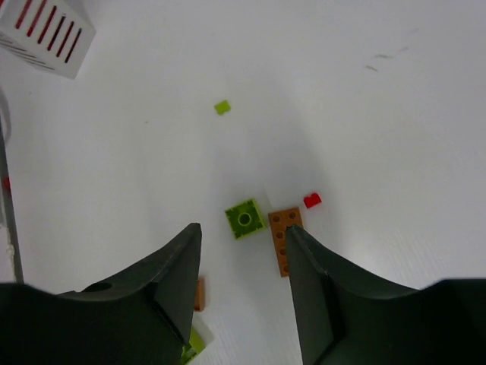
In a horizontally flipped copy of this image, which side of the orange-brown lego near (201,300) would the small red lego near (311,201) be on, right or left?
Left.
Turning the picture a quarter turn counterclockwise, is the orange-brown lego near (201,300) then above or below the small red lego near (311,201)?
Below.
